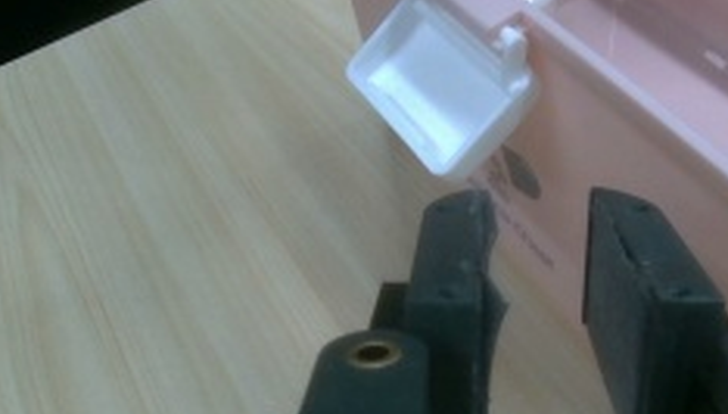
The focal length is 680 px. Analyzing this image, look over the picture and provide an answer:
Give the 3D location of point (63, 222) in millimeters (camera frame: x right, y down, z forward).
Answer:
(-123, 6, 305)

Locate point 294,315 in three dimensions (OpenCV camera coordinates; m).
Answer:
(-0.024, 0.040, 0.255)

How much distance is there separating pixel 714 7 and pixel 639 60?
0.04 m

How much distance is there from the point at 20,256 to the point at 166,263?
64mm

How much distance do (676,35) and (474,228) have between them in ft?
0.84

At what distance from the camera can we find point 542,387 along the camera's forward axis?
0.22 metres

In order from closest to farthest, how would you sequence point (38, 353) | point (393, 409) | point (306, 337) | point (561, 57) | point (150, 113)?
point (393, 409), point (561, 57), point (306, 337), point (38, 353), point (150, 113)

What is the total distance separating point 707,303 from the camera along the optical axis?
67 millimetres

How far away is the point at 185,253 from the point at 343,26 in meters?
0.14

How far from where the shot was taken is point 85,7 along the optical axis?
52.6 cm

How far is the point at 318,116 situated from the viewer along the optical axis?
0.31m

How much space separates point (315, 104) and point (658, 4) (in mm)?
171

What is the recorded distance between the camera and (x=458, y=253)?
0.273ft

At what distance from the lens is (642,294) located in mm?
71

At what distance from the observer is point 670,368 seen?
7.0cm

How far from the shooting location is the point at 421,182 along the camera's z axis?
0.911 ft

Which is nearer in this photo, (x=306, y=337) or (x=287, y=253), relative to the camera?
(x=306, y=337)

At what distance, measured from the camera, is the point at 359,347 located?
0.233ft

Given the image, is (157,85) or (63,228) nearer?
(63,228)

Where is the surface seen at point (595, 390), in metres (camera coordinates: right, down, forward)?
(0.075, 0.060, 0.212)

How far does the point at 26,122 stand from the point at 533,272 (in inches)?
9.95

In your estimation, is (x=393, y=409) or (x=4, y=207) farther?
(x=4, y=207)

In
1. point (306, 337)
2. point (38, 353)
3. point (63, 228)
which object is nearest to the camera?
point (306, 337)
